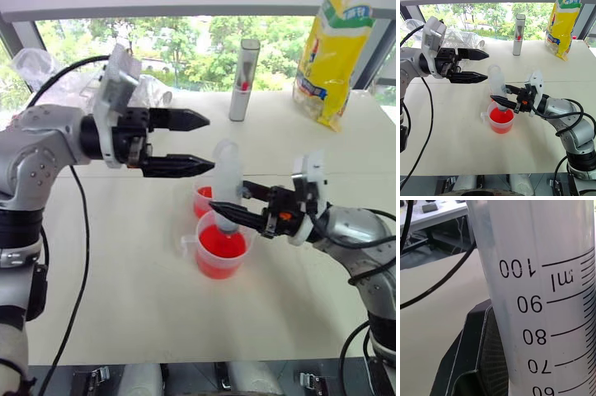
So how far away from us is the spot at pixel (498, 280) in this picture (centimetres)? Roughly is fine. Don't use digits. Seven centimetres
What depth does the camera see the barrel at (544, 294) at (centimetres)? Roughly is fine. Don't use digits. Seven centimetres
Determine whether the spot at pixel (464, 368) is positioned at a distance of less than 10 centimetres from the camera. Yes or no? Yes
Depth of the spot at pixel (509, 322) from the viewer (centimetres)? Roughly is fine. Don't use digits. Seven centimetres
